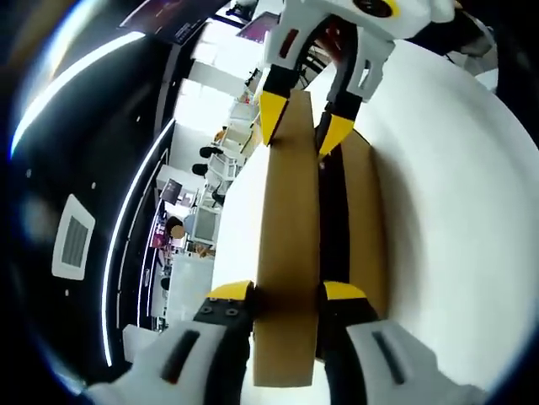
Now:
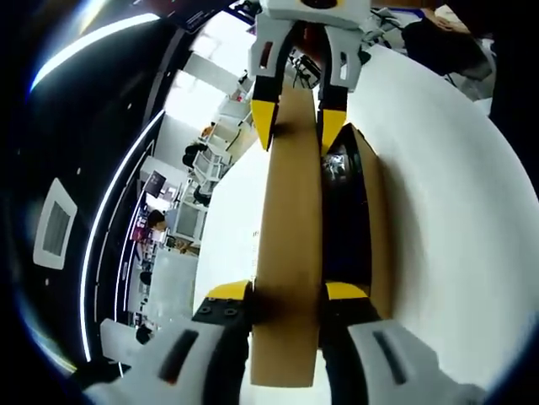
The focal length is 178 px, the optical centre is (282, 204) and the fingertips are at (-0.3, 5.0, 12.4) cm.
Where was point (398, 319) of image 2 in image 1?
[395, 319]
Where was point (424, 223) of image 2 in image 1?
[424, 219]
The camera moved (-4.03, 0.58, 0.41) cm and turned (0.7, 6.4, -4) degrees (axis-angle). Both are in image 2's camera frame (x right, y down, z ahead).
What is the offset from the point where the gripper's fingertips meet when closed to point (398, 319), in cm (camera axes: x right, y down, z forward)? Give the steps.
Match in image 1: (395, 319)
Lens distortion: too large to triangulate
Depth ≈ 15.7 cm
Right of the camera ≈ 15.0 cm
Down from the camera ≈ 14.8 cm
From the fingertips = (right, down, depth) − fingertips = (15.0, 14.8, 15.7) − (-0.3, 5.0, 12.4) = (15.3, 9.8, 3.3) cm
Between the fingers? no
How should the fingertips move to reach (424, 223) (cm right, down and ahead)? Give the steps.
Match in image 1: (424, 219)
Lens distortion: too large to triangulate
Depth ≈ 18.2 cm
Right of the camera ≈ 19.1 cm
Down from the camera ≈ 2.5 cm
From the fingertips = (right, down, depth) − fingertips = (19.1, 2.5, 18.2) − (-0.3, 5.0, 12.4) = (19.4, -2.5, 5.8) cm
Between the fingers? no
